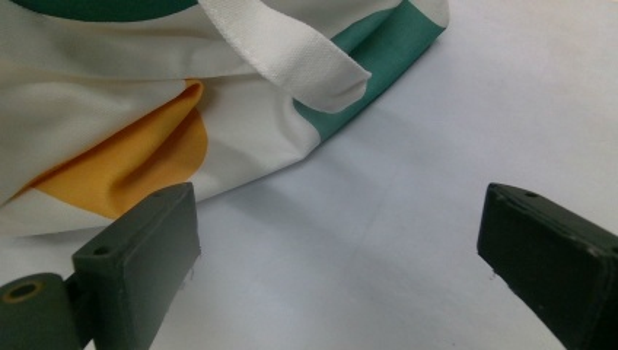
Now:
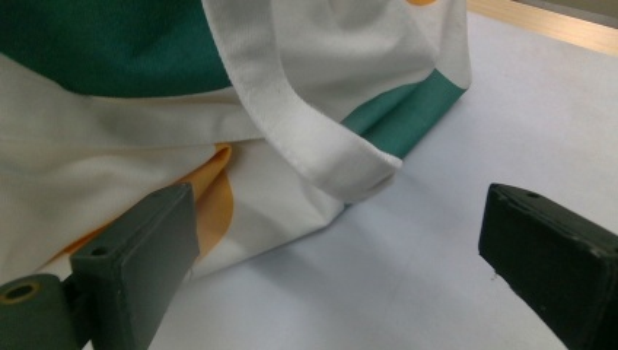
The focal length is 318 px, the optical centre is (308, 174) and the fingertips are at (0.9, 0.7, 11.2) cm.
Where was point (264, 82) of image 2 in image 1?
out of view
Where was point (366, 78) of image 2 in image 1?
[337, 4]
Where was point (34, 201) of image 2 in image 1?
out of view
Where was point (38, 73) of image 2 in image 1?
out of view
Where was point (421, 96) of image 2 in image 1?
[398, 32]
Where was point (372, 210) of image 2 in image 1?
[349, 144]
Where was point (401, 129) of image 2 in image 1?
[377, 64]
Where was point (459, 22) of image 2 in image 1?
out of view
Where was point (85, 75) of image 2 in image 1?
out of view
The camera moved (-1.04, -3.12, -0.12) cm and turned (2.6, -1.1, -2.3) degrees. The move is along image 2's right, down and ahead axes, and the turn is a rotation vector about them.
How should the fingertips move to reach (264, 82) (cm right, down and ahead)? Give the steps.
In image 1: out of view, so can't triangulate
Estimated depth ≈ 11.0 cm
Right of the camera = (x − centre x) × depth ÷ focal length = (264 − 308) × 11.0 ÷ 318 = -1.5 cm
Down from the camera = (y − centre y) × depth ÷ focal length = (82 − 174) × 11.0 ÷ 318 = -3.2 cm
Offset = (right, down, depth) − fingertips = (-1.5, -3.2, 11.0) − (0.9, 0.7, 11.2) = (-2.4, -3.9, -0.2) cm
Between the fingers? no
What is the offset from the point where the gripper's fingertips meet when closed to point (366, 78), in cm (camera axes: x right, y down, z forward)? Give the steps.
In image 1: (337, 4)
Lens distortion: small
Corrected for the turn = (337, 4) rotated by (-2.6, 1.1, 2.3) degrees = (349, 23)
Parallax in y = 23 − 78 = -55 px
Pixels from centre = 23 − 174 = -151 px
Depth = (focal length × move down − pixels from centre × move ahead) ÷ parallax = (318 × (-3.12) − (-151) × (-0.12)) ÷ (-55) = (-992.16 − 18.12) ÷ (-55) = -1010.28 ÷ (-55) = 18.4 cm
Right of the camera = (x − centre x) × depth ÷ focal length = (366 − 308) × 18.4 ÷ 318 = 3.4 cm
Down from the camera = (y − centre y) × depth ÷ focal length = (78 − 174) × 18.4 ÷ 318 = -5.6 cm
Offset = (right, down, depth) − fingertips = (3.4, -5.6, 18.4) − (0.9, 0.7, 11.2) = (2.5, -6.3, 7.2) cm
Between the fingers? no
